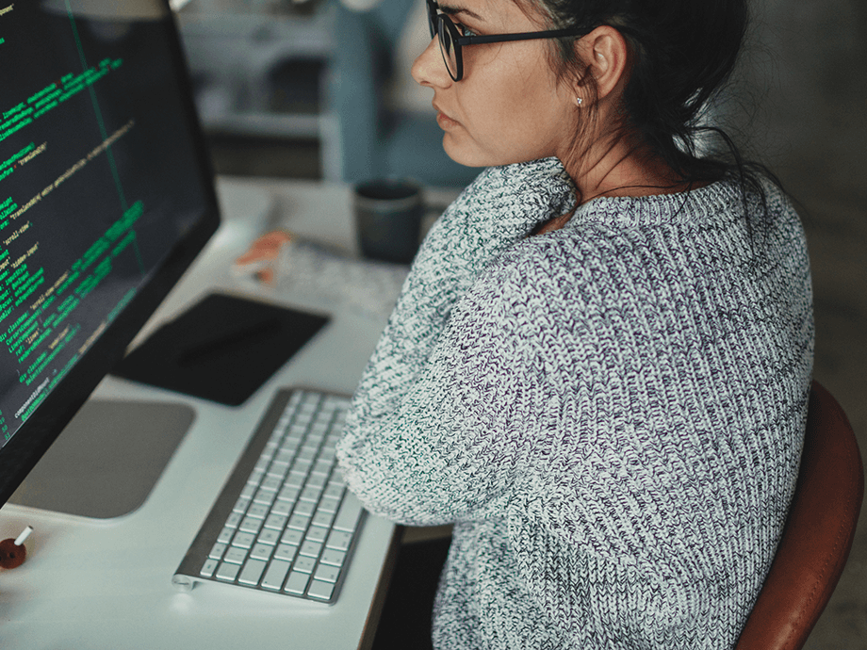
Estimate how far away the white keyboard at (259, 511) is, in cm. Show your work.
Endpoints: (287, 388), (287, 595)
True span ≈ 19.1 cm
Span in the image = 595 - 388 = 207 px
Focal length ≈ 770 px
Depth = focal length * true span / span in the image = 770 * 19.1 / 207 = 71.0 cm
